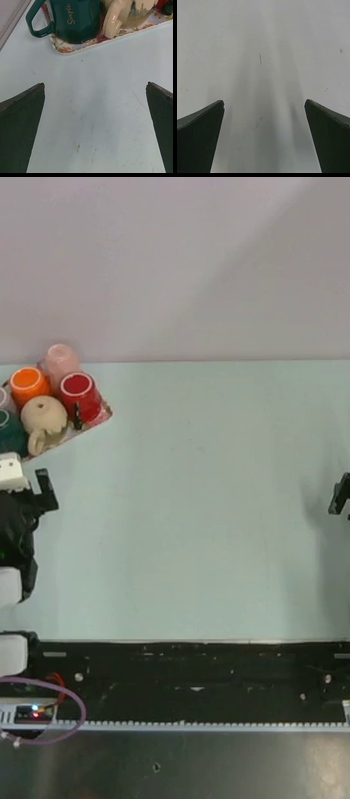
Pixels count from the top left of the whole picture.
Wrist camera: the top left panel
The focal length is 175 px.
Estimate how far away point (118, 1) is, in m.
0.248
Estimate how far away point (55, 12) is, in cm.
24.8
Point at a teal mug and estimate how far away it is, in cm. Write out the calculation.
Location: (72, 1)
Edge pixels: (34, 1), (99, 1)
Size in pixels = 99 - 34 = 65 px
Real size ≈ 9.2 cm
Depth = focal length × real size / size in pixels = 175 × 9.2 / 65 = 24.8 cm
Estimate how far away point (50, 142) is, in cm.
21.8
